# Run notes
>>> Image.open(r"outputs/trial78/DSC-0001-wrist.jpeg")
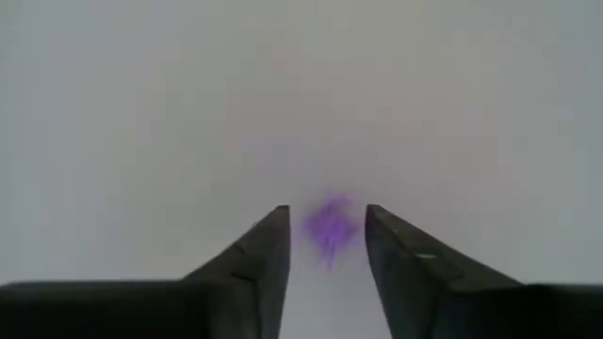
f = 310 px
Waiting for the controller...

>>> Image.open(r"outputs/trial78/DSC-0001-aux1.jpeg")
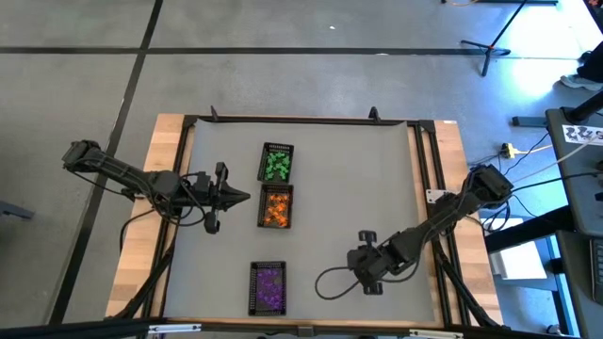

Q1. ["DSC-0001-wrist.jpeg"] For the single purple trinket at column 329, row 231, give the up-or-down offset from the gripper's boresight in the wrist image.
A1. down 2.0 cm

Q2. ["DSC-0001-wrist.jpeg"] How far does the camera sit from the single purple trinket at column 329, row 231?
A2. approx. 14.1 cm

